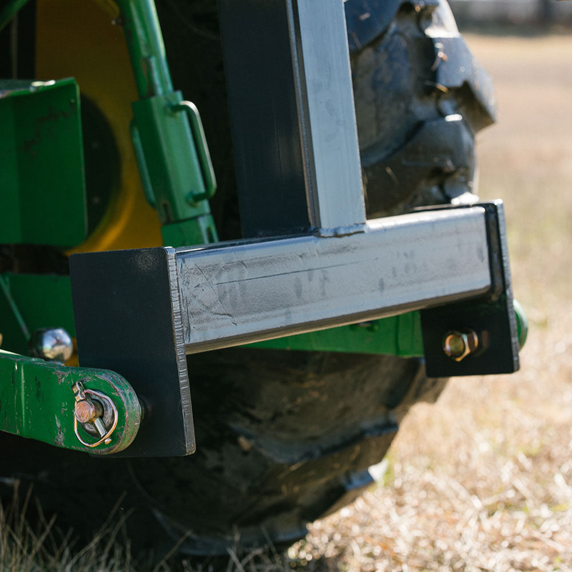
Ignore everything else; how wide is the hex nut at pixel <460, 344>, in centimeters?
3.4 cm
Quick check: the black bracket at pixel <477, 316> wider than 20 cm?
no
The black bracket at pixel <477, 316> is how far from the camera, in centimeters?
152.6 cm
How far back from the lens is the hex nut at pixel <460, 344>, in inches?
59.7 in
